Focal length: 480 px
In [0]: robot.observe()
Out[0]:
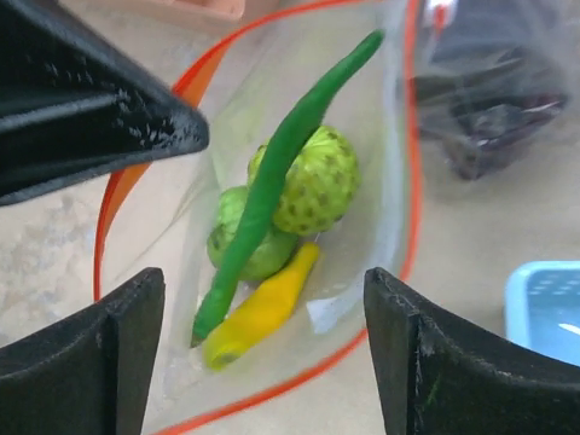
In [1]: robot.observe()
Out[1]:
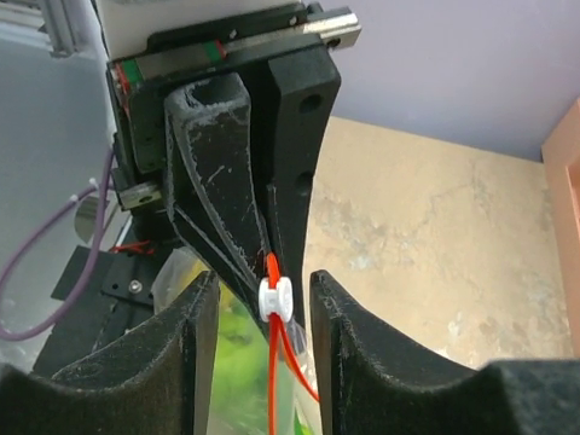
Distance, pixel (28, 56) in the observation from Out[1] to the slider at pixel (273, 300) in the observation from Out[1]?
Around 70.1 centimeters
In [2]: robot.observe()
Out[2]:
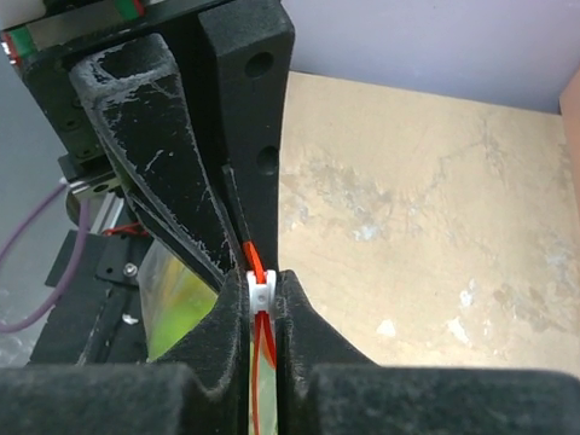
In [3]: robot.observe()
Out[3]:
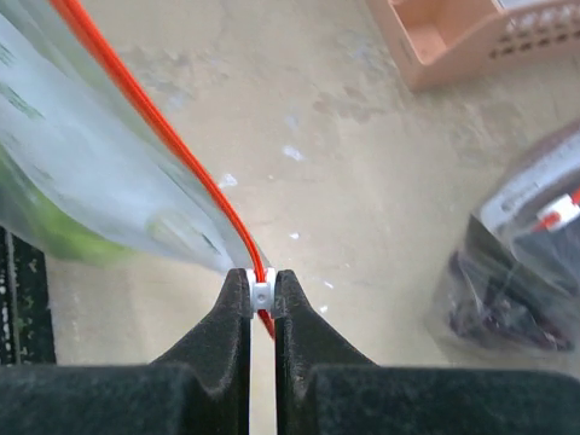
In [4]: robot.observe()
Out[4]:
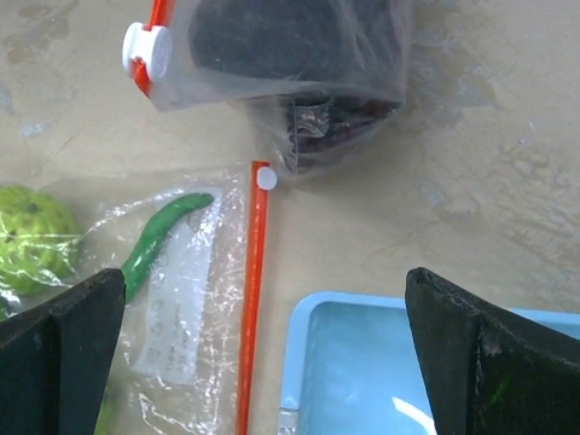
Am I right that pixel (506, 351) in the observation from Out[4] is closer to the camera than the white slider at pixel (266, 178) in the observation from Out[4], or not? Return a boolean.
True
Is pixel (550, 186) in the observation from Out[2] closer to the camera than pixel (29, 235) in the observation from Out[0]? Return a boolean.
False
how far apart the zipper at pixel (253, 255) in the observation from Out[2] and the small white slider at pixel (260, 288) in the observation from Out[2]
Around 2.6 centimeters
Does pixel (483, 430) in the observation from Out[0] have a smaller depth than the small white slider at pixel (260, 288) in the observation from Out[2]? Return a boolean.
True
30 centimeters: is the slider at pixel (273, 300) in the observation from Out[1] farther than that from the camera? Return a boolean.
False
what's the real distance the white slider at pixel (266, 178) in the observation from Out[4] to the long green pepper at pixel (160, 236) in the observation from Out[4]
Around 8.8 centimeters
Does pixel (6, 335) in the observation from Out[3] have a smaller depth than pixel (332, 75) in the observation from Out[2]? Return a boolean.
True
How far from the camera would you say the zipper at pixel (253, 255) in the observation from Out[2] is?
Around 14.7 centimeters
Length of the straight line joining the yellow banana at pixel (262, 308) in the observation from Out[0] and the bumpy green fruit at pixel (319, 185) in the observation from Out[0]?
Around 8.8 centimeters
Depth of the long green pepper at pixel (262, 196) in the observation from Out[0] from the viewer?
Around 27.6 centimeters
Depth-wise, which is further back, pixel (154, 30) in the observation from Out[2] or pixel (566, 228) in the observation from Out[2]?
Pixel (566, 228) in the observation from Out[2]
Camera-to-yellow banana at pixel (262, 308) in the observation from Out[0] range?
Around 30.9 centimeters
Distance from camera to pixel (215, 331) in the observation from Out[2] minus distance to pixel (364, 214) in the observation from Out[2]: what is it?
Around -44.4 centimeters
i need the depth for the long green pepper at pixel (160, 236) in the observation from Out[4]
Around 34.3 centimeters
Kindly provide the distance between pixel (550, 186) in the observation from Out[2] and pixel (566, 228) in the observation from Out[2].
Around 5.8 centimeters
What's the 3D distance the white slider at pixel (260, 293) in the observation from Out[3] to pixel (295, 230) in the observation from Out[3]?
Around 31.8 centimeters
